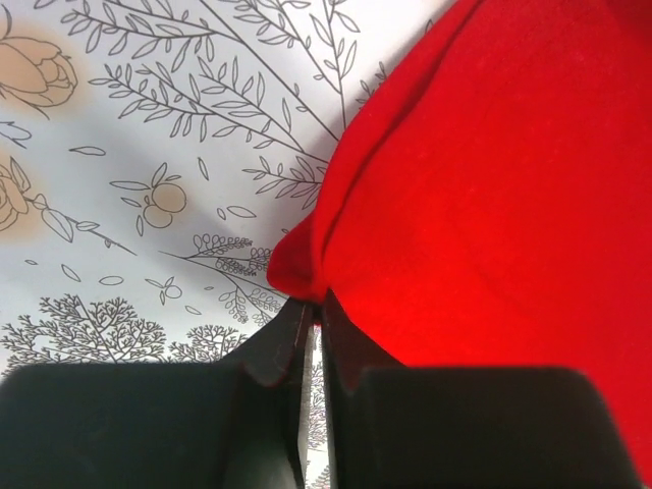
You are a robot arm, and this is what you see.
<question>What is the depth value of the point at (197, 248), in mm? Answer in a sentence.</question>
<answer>The scene depth at the point at (197, 248) is 131 mm.</answer>
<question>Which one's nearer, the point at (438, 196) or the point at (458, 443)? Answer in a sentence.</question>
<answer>Of the point at (458, 443) and the point at (438, 196), the one nearer the lens is the point at (458, 443).</answer>
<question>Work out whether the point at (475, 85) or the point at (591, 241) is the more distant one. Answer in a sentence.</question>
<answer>Comparing how far the point at (475, 85) and the point at (591, 241) are from the camera, the farther is the point at (591, 241).</answer>
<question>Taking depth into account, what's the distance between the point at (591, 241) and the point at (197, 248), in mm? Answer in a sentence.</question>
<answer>Between the point at (591, 241) and the point at (197, 248), the distance is 154 mm.</answer>
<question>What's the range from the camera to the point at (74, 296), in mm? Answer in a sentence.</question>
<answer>The point at (74, 296) has a depth from the camera of 133 mm.</answer>
